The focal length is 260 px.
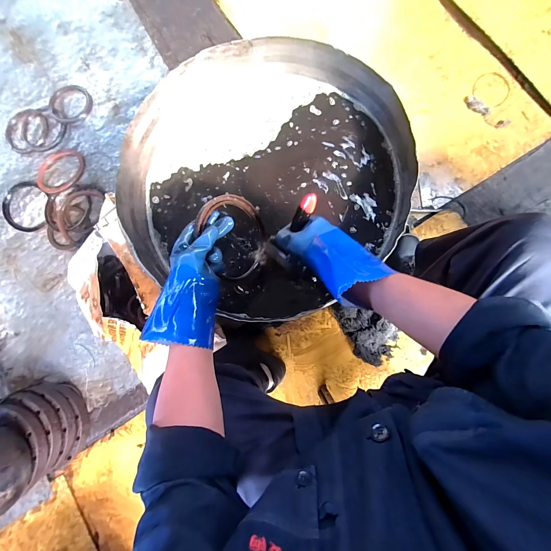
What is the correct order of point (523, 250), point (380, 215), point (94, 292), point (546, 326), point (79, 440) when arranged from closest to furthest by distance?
point (546, 326) → point (523, 250) → point (380, 215) → point (94, 292) → point (79, 440)

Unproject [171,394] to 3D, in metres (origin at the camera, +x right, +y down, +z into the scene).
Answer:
(-0.129, 0.147, 0.324)

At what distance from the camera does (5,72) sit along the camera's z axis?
90.1cm

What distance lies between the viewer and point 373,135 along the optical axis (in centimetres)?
55.9

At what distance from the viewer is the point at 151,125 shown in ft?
1.762

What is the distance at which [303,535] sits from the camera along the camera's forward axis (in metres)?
0.223

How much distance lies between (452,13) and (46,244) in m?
1.524

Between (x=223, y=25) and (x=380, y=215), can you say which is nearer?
(x=380, y=215)

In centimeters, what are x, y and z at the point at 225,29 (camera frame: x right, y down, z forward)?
(-17.5, -86.4, 92.0)

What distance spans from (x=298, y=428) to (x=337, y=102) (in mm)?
648

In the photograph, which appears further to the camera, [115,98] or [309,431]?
[115,98]

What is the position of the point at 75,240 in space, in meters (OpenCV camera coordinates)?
(-0.632, -0.112, 0.827)

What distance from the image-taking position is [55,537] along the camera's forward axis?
765 millimetres

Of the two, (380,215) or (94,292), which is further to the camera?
(94,292)

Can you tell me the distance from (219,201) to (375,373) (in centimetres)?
65.9

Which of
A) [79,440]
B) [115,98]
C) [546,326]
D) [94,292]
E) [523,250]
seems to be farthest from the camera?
[115,98]

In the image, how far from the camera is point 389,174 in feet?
1.793

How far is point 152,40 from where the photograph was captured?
2.941ft

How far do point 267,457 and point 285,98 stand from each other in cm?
68.3

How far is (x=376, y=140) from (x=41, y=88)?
1135 millimetres

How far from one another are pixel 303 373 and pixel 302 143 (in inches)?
24.87

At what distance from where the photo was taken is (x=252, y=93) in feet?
1.871

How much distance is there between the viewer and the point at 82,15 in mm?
920
